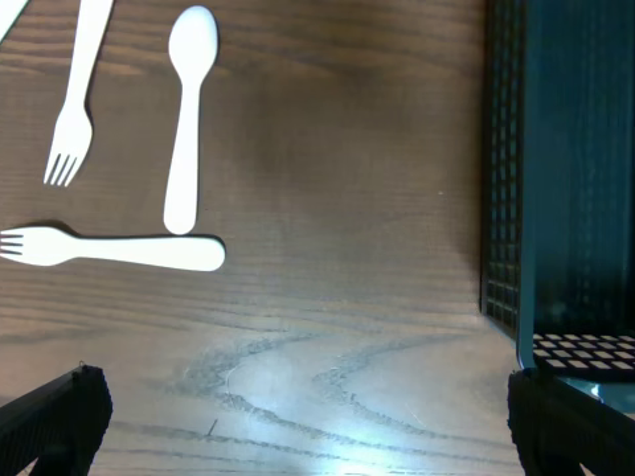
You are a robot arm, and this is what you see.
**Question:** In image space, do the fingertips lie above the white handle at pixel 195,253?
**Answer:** No.

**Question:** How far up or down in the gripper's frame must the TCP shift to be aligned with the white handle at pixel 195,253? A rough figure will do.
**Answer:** 69 millimeters down.

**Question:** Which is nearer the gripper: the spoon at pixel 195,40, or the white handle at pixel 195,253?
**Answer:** The white handle.

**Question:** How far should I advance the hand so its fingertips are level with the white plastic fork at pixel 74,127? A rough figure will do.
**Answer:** 233 millimeters.

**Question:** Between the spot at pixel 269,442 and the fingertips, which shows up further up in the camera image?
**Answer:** The fingertips.

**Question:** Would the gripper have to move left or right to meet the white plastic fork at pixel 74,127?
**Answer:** Left.

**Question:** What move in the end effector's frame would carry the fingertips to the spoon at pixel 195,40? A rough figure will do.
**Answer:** 74 millimeters left, 65 millimeters up and 259 millimeters forward.

